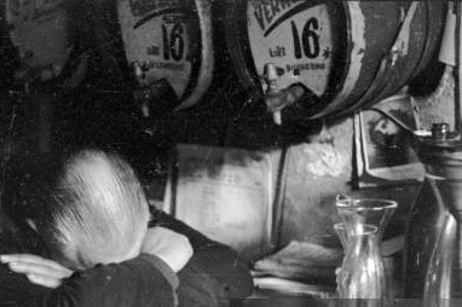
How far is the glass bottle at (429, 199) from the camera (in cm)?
178.0
